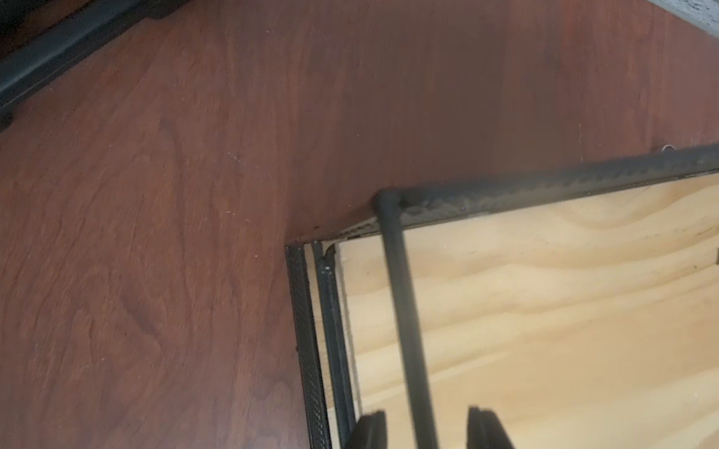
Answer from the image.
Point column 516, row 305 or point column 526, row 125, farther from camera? Point column 526, row 125.
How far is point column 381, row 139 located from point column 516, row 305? 20.0 cm.
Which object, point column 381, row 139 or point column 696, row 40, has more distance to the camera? Point column 696, row 40.
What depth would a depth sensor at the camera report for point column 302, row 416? 31.6 cm.
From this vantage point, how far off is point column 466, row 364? 15.4 cm.
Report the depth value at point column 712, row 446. 18.6 cm.
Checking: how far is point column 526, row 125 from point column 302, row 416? 29.4 cm.
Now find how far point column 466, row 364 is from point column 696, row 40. 51.4 cm.
